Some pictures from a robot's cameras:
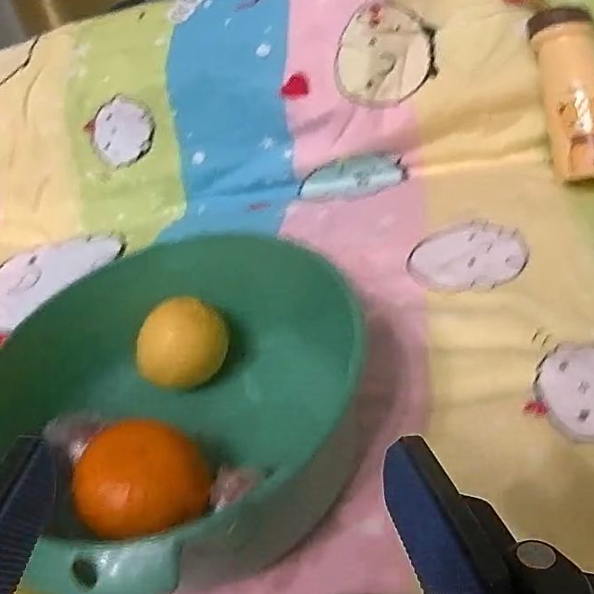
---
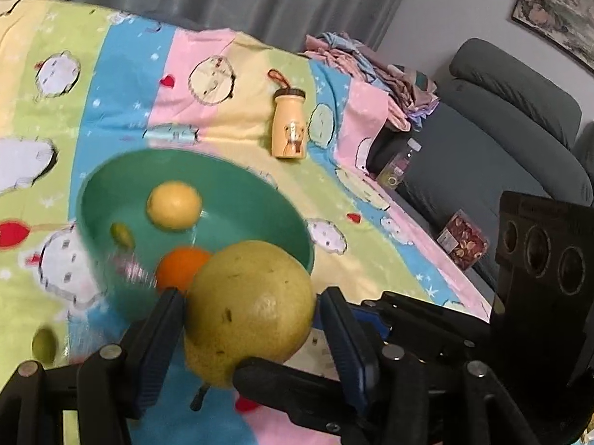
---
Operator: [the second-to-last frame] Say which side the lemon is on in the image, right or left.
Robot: Left.
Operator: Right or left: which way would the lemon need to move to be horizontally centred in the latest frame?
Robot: Right.
